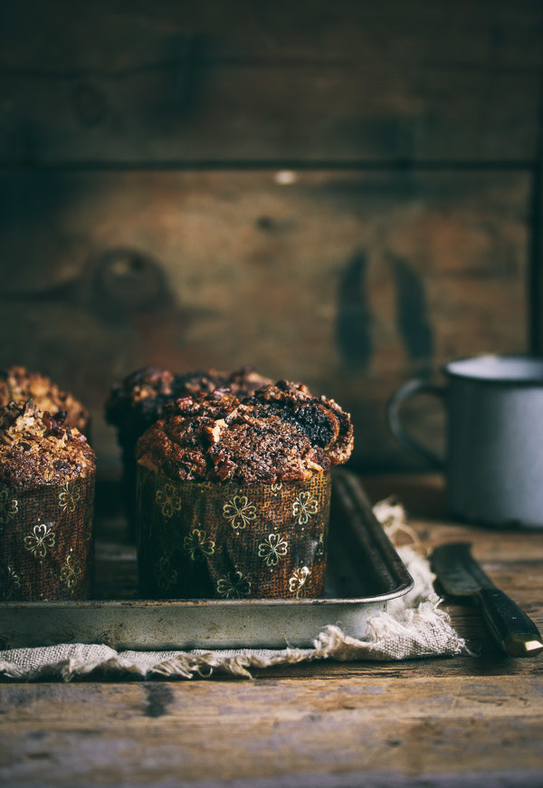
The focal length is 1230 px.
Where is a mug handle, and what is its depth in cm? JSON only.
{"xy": [397, 420], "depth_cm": 62.6}
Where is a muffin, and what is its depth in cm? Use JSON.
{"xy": [239, 493], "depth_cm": 45.2}
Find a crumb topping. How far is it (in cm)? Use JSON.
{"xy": [248, 437], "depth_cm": 46.5}
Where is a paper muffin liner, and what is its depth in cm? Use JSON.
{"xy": [231, 538], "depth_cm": 45.2}
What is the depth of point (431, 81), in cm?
69.1
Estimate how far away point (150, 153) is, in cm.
68.3
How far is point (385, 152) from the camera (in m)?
0.697
